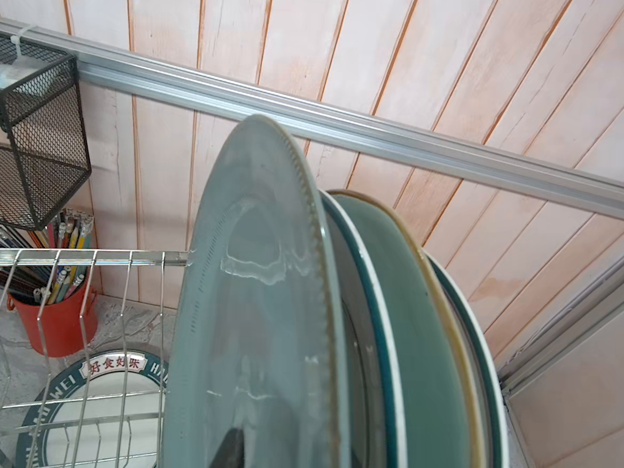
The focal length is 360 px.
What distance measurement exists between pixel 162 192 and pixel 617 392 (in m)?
0.708

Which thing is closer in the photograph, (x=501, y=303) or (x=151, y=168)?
(x=151, y=168)

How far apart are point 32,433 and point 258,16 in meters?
0.525

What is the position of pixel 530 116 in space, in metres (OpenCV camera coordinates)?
(0.247, -0.126, 0.434)

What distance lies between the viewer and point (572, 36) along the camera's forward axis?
1.267 feet

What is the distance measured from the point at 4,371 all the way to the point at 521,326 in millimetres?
815

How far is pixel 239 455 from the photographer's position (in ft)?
0.266

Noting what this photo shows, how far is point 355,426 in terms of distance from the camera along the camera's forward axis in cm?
9.5

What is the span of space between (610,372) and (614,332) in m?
0.055

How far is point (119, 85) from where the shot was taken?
0.366 meters

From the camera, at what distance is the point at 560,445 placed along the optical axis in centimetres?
61.5

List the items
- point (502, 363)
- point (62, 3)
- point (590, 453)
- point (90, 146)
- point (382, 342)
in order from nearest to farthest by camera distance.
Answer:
point (382, 342) < point (62, 3) < point (90, 146) < point (590, 453) < point (502, 363)

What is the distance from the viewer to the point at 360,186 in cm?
49.3

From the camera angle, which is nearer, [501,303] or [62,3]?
[62,3]

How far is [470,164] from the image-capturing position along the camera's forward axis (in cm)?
43.8

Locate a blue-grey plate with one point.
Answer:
[239, 316]

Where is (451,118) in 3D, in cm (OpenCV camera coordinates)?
(16.0, -12.6, 43.6)

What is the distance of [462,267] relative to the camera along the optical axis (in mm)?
579
